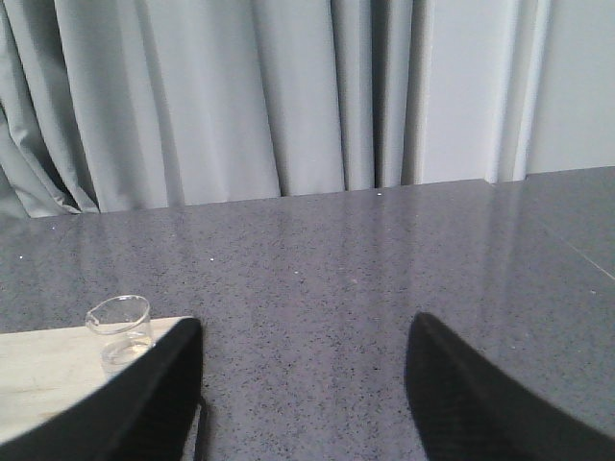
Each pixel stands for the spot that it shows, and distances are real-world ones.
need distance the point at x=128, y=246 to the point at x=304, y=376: The Euclidean distance from the point at x=128, y=246 to the point at x=304, y=376 measures 0.362 m.
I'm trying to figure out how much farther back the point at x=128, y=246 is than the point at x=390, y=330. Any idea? Compared with the point at x=390, y=330, the point at x=128, y=246 is farther from the lens by 0.196 m.
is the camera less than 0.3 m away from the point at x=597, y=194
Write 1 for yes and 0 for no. 0
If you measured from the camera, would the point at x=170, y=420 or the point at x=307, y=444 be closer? Looking at the point at x=170, y=420 and the point at x=307, y=444, what sits nearer the lens is the point at x=170, y=420.
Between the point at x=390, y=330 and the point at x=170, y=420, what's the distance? Measured point to point, the point at x=390, y=330 and the point at x=170, y=420 are 0.386 m apart.
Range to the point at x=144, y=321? From the look of it, the point at x=144, y=321 is 0.385 m from the camera.
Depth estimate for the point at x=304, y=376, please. From where the picture was taken, the point at x=304, y=376 is about 0.414 m away.
